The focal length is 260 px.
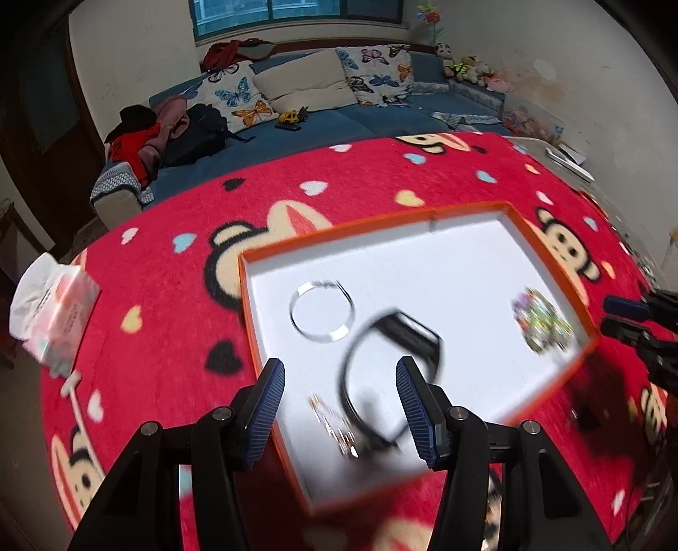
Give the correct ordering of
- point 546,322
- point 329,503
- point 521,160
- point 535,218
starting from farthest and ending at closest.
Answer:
point 521,160
point 535,218
point 546,322
point 329,503

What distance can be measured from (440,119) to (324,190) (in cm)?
147.6

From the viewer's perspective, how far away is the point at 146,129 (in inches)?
30.71

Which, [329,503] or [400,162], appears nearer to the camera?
[329,503]

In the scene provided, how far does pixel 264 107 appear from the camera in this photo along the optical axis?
1.16 meters

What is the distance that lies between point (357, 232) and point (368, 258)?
25 mm

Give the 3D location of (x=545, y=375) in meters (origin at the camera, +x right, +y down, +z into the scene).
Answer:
(0.184, 0.073, 0.171)

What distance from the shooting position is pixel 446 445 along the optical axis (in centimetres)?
6.5

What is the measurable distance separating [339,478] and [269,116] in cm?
157.1

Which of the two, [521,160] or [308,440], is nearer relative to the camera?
[308,440]

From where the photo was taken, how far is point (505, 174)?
0.33m

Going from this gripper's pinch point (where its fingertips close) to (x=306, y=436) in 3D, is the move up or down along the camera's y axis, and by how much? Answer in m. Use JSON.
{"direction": "down", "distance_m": 0.059}

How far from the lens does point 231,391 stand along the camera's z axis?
170mm

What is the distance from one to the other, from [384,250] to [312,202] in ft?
0.34

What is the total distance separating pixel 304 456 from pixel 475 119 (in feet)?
6.14

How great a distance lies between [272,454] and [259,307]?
0.366 feet

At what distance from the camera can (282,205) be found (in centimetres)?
27.2

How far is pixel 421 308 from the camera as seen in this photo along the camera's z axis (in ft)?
0.67

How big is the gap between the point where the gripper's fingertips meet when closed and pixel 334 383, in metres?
0.05

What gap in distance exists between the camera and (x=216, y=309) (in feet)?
0.68

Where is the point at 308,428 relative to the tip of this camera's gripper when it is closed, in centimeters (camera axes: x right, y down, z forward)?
(-2.0, 5.4, 2.5)

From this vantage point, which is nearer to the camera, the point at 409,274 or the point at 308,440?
the point at 308,440

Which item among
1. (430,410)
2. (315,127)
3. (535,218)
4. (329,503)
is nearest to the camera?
(430,410)

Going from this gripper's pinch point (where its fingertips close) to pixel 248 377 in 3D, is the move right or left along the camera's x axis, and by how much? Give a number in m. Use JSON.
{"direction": "left", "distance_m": 0.067}

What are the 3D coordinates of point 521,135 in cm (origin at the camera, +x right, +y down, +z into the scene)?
(124.1, -108.8, 121.2)

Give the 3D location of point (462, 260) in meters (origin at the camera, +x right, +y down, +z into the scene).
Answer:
(0.119, -0.033, 0.232)

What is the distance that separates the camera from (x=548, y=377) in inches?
6.66
